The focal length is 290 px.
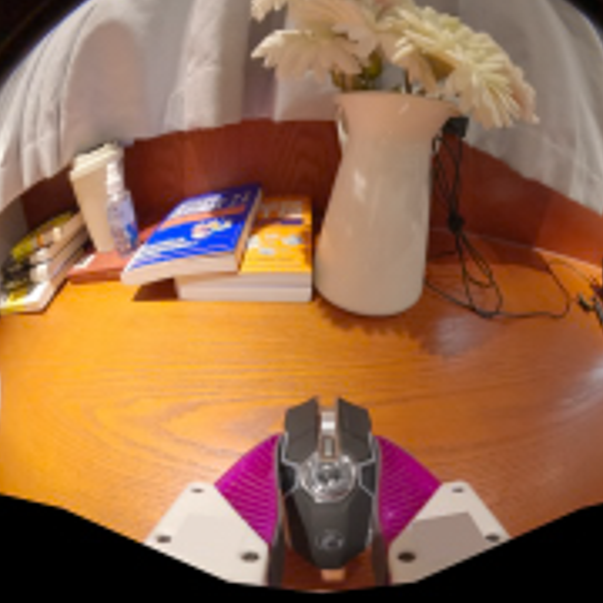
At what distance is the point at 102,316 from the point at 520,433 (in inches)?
18.66

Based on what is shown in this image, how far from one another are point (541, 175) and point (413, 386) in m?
0.324

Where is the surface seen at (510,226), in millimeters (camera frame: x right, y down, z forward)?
(411, -162, 460)

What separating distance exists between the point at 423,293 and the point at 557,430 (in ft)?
0.756

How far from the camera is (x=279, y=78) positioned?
258mm

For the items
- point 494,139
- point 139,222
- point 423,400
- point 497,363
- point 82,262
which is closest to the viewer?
point 423,400

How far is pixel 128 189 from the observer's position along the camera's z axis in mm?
429

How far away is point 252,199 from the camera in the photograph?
394 millimetres

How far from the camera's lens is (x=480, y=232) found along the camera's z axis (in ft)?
1.573

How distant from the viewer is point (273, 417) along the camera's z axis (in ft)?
0.705

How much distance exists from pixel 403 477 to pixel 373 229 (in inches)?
8.35

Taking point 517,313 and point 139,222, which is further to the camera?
point 139,222

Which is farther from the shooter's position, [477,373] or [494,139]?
[494,139]

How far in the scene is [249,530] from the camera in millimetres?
68

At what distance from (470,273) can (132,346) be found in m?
0.447

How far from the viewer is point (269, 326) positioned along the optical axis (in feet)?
0.955

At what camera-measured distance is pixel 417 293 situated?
304 mm

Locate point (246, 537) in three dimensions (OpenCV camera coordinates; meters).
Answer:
(-0.018, 0.069, 0.064)

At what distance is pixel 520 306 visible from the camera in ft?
1.065

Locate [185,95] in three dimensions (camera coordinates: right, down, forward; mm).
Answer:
(-130, -228, 239)

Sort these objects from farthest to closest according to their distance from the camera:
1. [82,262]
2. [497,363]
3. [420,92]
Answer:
[82,262] → [497,363] → [420,92]

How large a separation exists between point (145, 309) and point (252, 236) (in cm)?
15.7

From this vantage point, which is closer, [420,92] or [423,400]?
[420,92]
